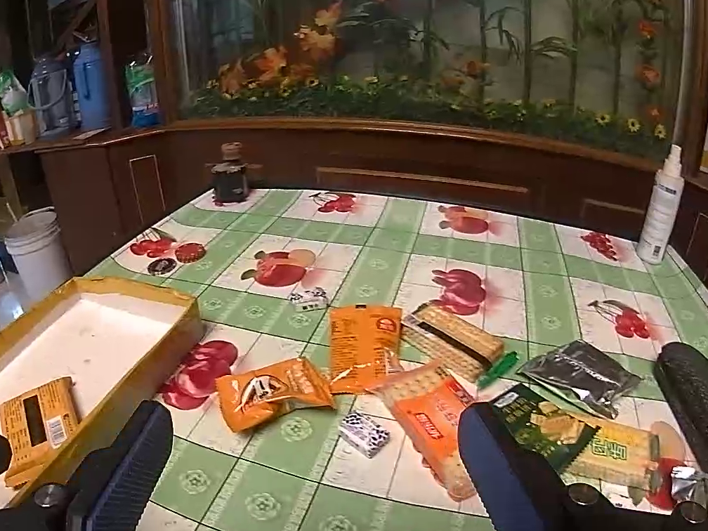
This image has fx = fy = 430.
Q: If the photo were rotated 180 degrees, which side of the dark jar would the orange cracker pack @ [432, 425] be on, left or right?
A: left
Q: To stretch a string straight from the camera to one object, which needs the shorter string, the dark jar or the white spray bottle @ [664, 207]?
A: the white spray bottle
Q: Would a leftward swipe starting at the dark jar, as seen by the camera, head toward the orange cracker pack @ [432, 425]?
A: no
